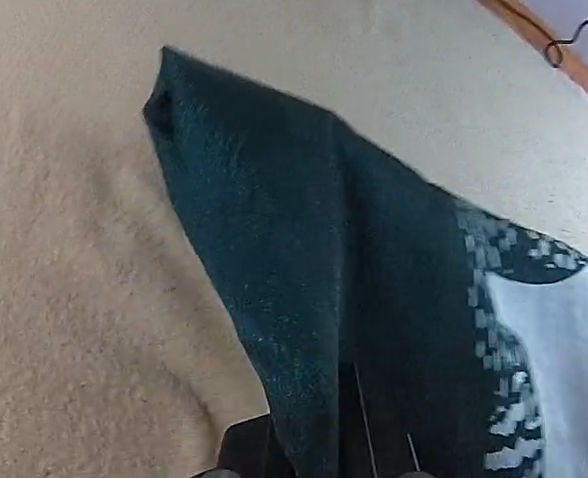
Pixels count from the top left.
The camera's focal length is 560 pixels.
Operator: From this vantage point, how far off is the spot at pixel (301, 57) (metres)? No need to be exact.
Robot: 0.20 m.
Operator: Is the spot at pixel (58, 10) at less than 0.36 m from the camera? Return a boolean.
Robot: True
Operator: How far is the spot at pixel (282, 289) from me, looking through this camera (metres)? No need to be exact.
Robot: 0.11 m.
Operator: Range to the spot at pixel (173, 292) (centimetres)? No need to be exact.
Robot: 14 cm.
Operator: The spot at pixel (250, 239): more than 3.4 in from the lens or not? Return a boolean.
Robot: True
